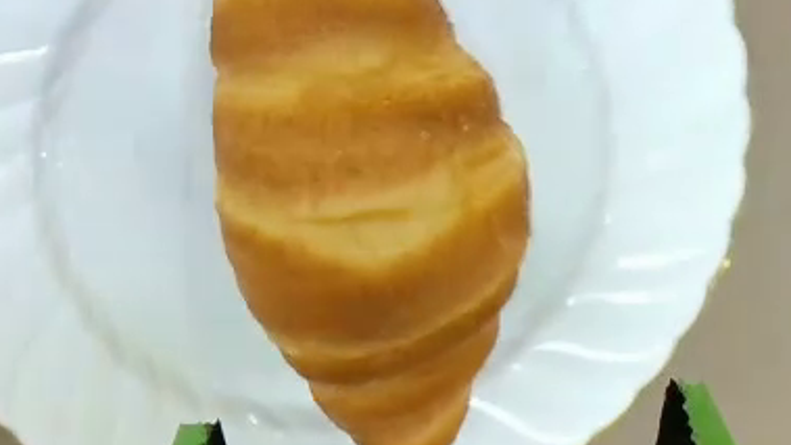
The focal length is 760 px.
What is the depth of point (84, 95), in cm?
16.4
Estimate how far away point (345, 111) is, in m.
0.143
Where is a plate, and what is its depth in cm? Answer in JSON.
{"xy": [49, 132], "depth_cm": 16.5}
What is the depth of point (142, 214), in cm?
17.8
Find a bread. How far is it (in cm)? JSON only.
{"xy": [372, 168], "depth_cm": 14.4}
